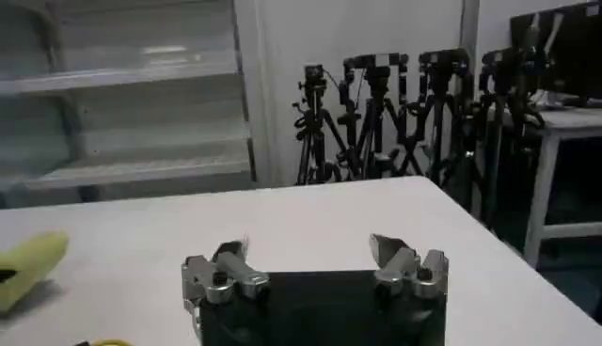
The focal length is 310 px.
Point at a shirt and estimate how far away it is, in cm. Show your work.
Location: (28, 263)
Edge pixels: (10, 248), (40, 281)
Span in the image = √((40 − 10)² + (281 − 248)²) = 45 px
True span ≈ 5.4 cm
Depth = focal length × true span ÷ span in the image = 310 × 5.4 ÷ 45 = 37.2 cm
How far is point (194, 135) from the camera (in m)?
1.536
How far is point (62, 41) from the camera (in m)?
1.413
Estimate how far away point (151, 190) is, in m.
1.568
